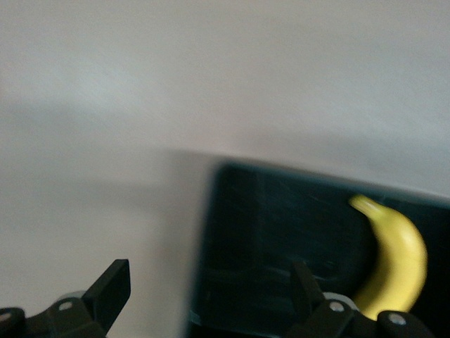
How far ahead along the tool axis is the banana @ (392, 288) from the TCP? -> 127 millimetres
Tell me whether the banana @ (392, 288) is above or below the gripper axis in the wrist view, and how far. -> down by 77 millimetres
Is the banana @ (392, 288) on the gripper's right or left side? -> right
